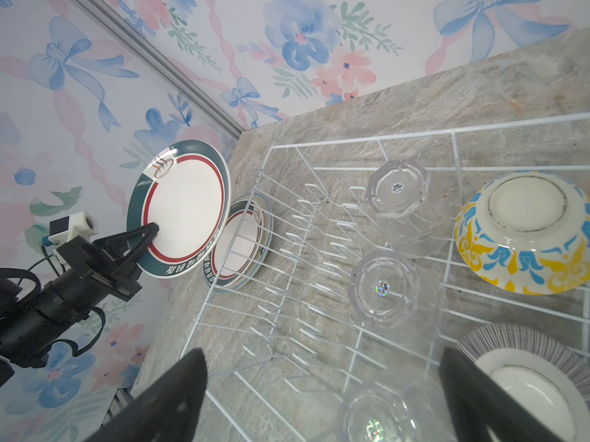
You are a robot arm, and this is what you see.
Does the TCP fall short of the round white china plate @ (181,197) after 20 cm along its heading?
Yes

After going 5 cm forward, am I still short of the patterned bowl @ (533,232)?
Yes

Tell me the sideways offset of the round white china plate @ (181,197) relative to the end effector. I need it in centimetres. Reply in plain English.
Estimate: 23.3 cm to the left.

